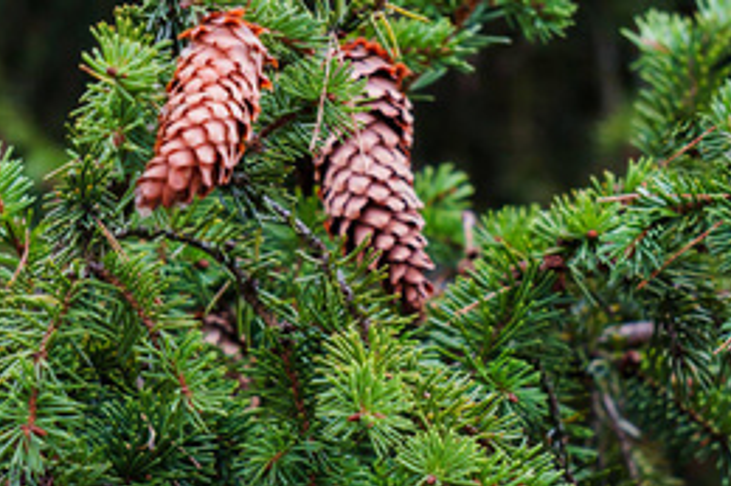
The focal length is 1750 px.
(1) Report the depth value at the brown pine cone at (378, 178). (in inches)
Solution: 30.7 in
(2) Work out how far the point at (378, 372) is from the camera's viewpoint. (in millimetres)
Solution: 711 mm
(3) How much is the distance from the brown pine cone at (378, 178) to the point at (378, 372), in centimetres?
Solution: 11.2 cm
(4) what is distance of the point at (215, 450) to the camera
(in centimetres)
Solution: 77.5 cm
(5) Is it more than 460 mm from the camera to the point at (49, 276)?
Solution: Yes
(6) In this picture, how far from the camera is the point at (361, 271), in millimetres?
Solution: 763 mm
